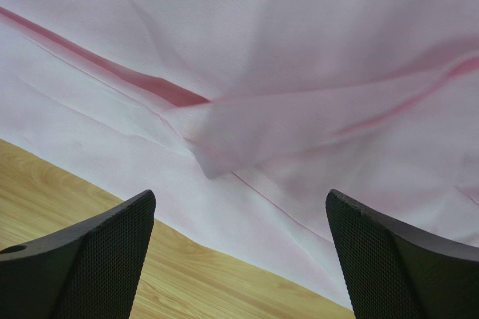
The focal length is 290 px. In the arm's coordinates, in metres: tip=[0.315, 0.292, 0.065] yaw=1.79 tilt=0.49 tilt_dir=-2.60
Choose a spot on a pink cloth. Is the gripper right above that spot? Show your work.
Pink cloth: pixel (366, 92)
Where the gripper would land: (254, 156)
Offset right in the image ≈ 0.063 m
Offset up in the image ≈ 0.044 m
Image right, in the arm's axes = (cos(yaw), sin(yaw)) = (cos(1.79), sin(1.79)) = (-0.217, 0.976)
Image up, in the arm's axes = (-sin(yaw), cos(yaw)) = (-0.976, -0.217)
Move = offset right * image right + offset up * image up = 0.063 * (-0.217, 0.976) + 0.044 * (-0.976, -0.217) = (-0.057, 0.052) m
Goal = tip + move = (0.315, 0.292) + (-0.057, 0.052) = (0.258, 0.344) m
Distance to move = sqrt((-0.057)^2 + 0.052^2) = 0.077 m
Lined up (within 0.02 m)? 0.077 >= 0.02, so no
